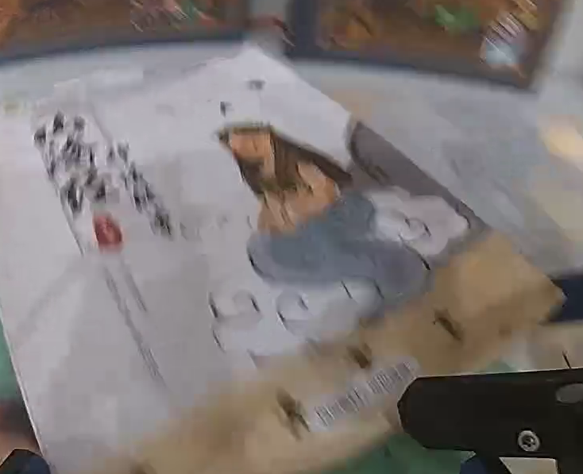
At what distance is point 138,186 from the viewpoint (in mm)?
172

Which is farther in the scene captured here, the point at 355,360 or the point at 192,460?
the point at 355,360

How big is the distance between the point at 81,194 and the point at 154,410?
0.091 m

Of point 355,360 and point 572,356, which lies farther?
point 572,356

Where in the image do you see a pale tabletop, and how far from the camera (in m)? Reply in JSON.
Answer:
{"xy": [576, 166], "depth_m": 0.278}

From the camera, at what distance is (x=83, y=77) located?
0.800 ft

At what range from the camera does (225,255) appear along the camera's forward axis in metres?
0.153

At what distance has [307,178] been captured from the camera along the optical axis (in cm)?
18.1

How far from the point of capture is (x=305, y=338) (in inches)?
5.43

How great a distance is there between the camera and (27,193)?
0.552 feet

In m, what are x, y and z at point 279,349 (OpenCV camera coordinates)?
(-0.003, 0.032, 0.135)

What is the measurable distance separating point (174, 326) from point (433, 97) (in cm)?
23.0

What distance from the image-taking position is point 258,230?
160 mm

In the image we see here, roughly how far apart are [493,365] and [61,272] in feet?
0.493

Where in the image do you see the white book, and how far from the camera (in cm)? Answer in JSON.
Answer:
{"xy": [194, 229], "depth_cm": 15.9}

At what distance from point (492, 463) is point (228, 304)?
85 millimetres

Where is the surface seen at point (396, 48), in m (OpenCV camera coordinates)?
(0.069, -0.124, 0.296)

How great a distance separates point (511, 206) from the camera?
0.229 m

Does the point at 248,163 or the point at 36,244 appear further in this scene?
the point at 248,163
